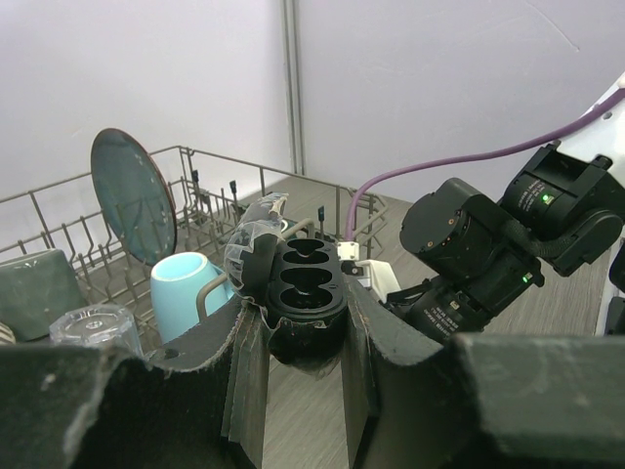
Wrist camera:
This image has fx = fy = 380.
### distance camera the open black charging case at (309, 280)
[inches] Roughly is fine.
The camera is 5 in from the open black charging case at (309, 280).

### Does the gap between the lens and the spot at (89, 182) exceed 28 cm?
yes

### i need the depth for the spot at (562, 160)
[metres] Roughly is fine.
It's roughly 0.30 m from the lens.

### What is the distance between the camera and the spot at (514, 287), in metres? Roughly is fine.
0.30 m.

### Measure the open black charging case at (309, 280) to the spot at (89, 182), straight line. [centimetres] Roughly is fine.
66 cm

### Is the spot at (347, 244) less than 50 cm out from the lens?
yes

